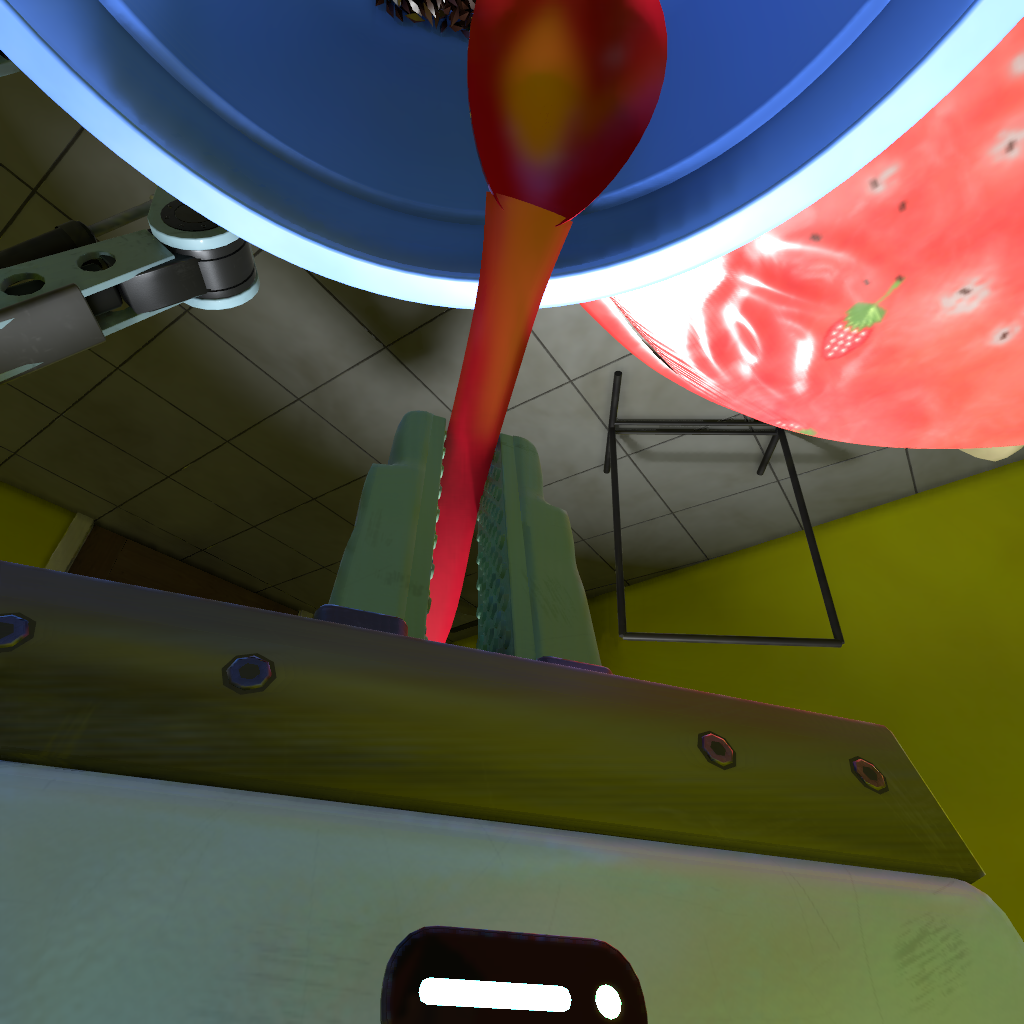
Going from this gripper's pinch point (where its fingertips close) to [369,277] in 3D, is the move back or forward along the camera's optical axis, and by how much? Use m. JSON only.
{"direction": "forward", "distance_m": 0.070}

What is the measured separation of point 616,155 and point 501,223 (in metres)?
0.03

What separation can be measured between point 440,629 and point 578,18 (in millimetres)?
151

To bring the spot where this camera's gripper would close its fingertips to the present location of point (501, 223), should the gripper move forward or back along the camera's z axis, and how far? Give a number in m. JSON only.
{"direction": "back", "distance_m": 0.018}

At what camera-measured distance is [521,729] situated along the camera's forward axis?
61 mm

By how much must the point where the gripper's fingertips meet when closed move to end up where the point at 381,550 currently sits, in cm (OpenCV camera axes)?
(-0.9, 2.0, -5.6)

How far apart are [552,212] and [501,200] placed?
1.2cm

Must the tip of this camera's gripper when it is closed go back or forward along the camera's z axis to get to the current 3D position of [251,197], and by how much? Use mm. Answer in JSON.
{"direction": "forward", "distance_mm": 53}

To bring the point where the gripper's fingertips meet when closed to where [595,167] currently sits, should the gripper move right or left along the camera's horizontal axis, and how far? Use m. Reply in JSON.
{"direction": "right", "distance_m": 0.032}

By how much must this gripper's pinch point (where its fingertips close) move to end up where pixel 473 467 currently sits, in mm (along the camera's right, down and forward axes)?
(3, 3, -9)

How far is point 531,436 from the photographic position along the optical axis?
4.972ft

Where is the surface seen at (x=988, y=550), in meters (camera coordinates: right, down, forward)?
(1.150, 0.093, 1.432)

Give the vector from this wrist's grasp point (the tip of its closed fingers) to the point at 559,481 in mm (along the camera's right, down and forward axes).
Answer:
(145, -71, 1506)

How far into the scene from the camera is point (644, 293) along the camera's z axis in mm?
360

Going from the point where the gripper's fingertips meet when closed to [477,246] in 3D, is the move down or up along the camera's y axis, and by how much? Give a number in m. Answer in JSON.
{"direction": "up", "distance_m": 0.087}

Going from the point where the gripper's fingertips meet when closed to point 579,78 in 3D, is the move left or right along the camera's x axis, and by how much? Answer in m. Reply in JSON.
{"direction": "right", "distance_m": 0.029}

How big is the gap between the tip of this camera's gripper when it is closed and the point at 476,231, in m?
0.12

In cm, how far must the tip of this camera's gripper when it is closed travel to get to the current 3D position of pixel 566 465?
146.1

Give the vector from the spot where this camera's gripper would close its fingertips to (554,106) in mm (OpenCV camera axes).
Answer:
(23, -85, -7)

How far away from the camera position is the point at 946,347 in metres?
0.38
